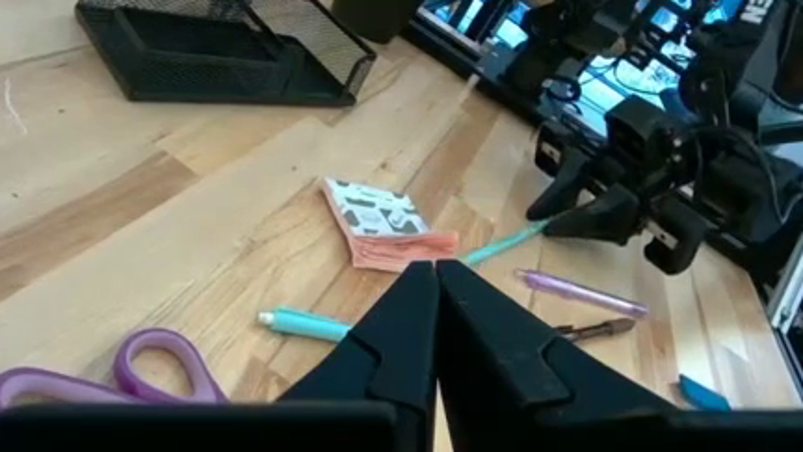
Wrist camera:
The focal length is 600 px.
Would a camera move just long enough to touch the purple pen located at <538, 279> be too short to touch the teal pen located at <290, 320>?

No

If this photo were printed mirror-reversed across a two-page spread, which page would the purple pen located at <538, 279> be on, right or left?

Left

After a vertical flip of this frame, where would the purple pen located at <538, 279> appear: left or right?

Right

